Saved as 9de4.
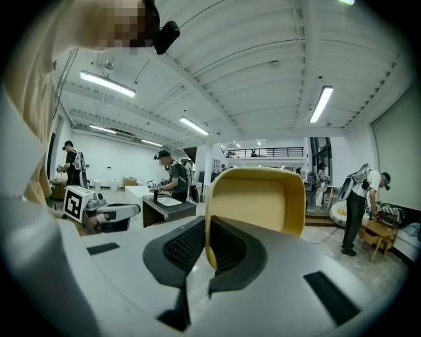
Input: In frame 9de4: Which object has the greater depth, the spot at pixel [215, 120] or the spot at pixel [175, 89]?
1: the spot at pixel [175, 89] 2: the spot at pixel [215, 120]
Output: 2
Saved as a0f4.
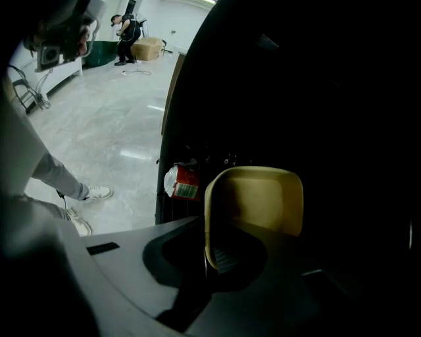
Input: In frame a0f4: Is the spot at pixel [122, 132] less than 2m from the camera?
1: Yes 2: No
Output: 1
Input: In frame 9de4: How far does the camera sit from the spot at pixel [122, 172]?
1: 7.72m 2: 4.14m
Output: 2
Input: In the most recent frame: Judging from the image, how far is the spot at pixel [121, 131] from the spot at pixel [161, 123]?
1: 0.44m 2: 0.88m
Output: 1
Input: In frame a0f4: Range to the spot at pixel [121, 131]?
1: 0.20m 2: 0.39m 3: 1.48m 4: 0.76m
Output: 4
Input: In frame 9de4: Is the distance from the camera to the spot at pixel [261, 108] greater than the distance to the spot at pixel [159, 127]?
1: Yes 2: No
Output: 2
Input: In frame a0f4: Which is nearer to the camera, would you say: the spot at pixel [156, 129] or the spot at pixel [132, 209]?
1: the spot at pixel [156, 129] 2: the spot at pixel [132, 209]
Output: 2
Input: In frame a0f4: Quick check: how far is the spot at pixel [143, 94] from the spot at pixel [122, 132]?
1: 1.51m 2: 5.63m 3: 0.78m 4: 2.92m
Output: 3
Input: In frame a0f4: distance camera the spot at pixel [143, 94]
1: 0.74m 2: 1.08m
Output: 2
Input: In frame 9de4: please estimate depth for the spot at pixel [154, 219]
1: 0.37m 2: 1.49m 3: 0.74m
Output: 2
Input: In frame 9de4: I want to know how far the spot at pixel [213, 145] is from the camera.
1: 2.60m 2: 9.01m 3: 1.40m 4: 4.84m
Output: 4
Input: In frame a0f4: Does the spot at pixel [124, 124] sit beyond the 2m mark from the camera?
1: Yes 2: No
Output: 2
